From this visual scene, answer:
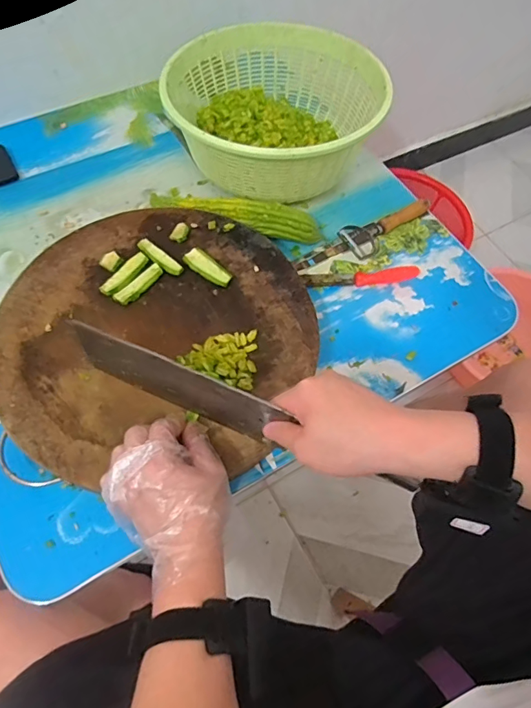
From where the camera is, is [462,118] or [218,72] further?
[462,118]

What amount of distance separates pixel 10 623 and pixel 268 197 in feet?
1.757

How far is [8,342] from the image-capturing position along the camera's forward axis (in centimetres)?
48.1

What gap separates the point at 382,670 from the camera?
15.62 inches

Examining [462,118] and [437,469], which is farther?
[462,118]

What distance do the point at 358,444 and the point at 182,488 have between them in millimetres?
150

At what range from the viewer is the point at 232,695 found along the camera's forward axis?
30.8 cm

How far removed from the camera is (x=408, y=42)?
125.5 cm

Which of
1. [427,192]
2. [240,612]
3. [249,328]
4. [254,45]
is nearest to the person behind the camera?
[240,612]

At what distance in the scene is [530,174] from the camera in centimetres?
133.8

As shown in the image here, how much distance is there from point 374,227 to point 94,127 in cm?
45.2

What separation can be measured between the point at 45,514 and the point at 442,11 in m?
1.531

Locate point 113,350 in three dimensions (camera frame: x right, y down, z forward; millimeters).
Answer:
(-131, -3, 396)

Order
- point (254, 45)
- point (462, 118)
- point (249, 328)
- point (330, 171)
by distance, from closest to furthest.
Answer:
point (249, 328), point (330, 171), point (254, 45), point (462, 118)

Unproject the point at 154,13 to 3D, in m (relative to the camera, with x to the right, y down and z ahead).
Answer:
(-0.168, -0.515, 0.697)

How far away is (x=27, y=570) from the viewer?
1.410ft

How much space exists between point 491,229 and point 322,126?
774 millimetres

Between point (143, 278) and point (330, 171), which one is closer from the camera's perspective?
point (143, 278)

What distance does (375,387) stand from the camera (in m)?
0.536

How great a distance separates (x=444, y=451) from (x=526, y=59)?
1486mm

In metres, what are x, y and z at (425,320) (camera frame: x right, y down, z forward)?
(0.203, -0.043, 0.583)

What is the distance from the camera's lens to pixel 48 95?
0.682 m

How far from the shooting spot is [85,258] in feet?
1.761
